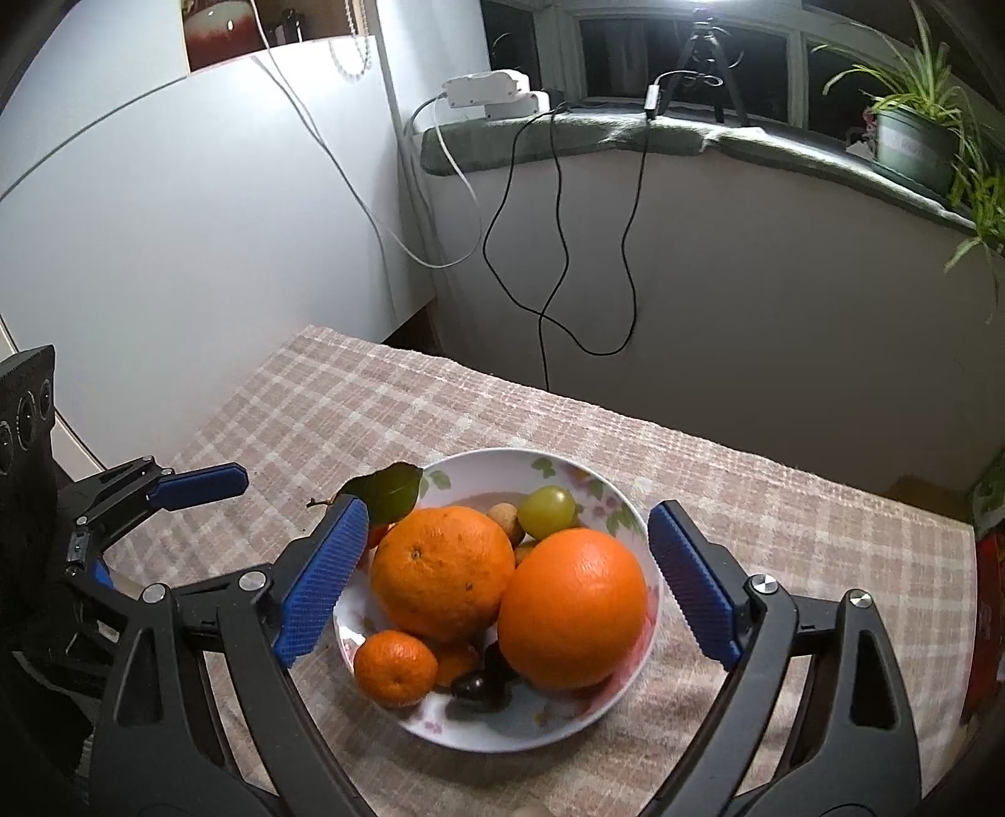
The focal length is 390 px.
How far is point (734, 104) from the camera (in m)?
0.340
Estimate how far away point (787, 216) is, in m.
0.322
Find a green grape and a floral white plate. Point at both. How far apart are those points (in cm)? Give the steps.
Green grape: at (547, 511), depth ≈ 19.8 cm
Floral white plate: at (495, 729), depth ≈ 13.0 cm
Difference in the image plane ≈ 9.7 cm
Depth difference = 19.8 - 13.0 = 6.8 cm
Distance = √(difference in the image plane² + depth difference²) = √(9.7² + 6.8²) = 11.8 cm
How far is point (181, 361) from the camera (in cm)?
34.1
